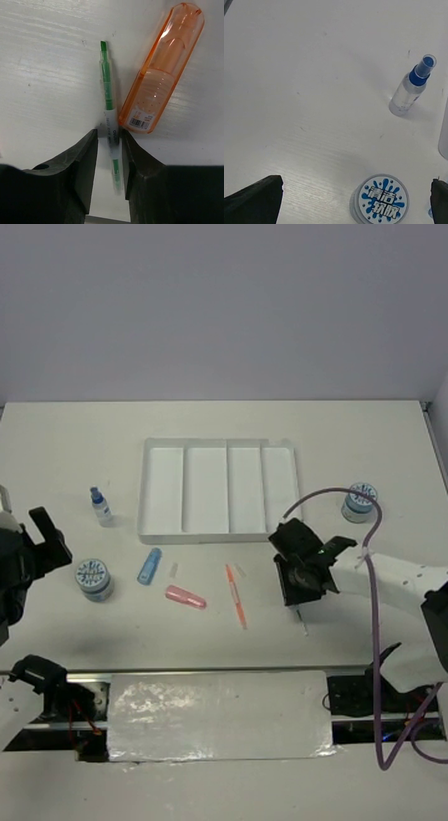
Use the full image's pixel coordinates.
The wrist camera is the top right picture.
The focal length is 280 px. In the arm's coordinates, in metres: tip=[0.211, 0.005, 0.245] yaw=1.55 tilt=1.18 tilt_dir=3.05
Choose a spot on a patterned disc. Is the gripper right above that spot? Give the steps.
Patterned disc: pixel (382, 201)
Spot straight below the gripper: (330, 214)
Offset right in the picture ≈ 0.056 m
Offset up in the picture ≈ 0.011 m
Picture right, in the arm's axes = (cos(yaw), sin(yaw)) = (cos(1.55), sin(1.55)) = (0.021, 1.000)
Picture up, in the arm's axes = (-sin(yaw), cos(yaw)) = (-1.000, 0.021)
Move = offset right × picture right + offset up × picture up = 0.056 × (0.021, 1.000) + 0.011 × (-1.000, 0.021) = (-0.010, 0.056) m
Goal = tip + move = (0.211, 0.005) + (-0.010, 0.056) = (0.201, 0.061) m
Length of the move = √((-0.010)² + 0.056²) = 0.057 m
Lined up (within 0.02 m)? 0.057 ≥ 0.02, so no
